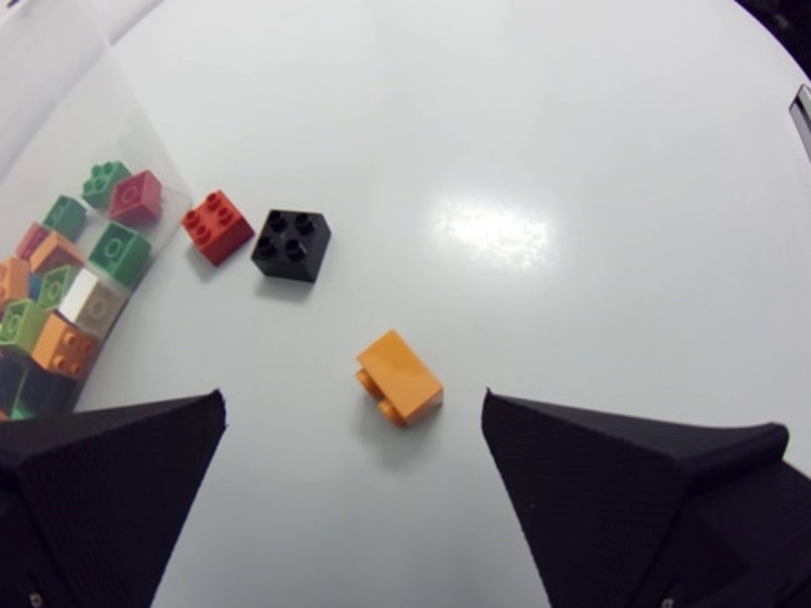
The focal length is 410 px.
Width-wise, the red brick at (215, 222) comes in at 0.032 m.
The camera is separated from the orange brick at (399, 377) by 0.154 m.
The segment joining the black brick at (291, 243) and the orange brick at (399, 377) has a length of 0.091 m.
